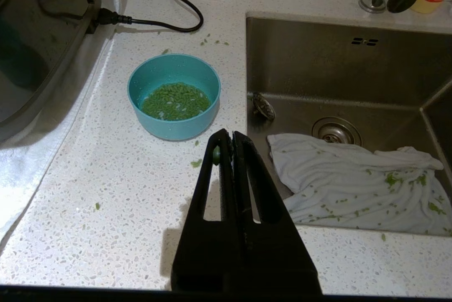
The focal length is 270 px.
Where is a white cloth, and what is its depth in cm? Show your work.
Position in the image: (362, 180)
Endpoints: (279, 177), (445, 191)
Span in the image = √((445 − 279)² + (191 − 177)²) = 167 px
True span ≈ 33.3 cm
Distance from the camera = focal length × true span / span in the image = 270 × 33.3 / 167 = 53.8 cm
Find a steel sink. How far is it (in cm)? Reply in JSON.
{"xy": [354, 63], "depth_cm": 52.9}
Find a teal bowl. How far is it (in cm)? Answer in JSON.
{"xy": [174, 71], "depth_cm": 34.5}
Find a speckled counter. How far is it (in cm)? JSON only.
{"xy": [103, 180], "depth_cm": 29.5}
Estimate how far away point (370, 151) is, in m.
0.538
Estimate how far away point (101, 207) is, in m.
0.279
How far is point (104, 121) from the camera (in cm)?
33.4
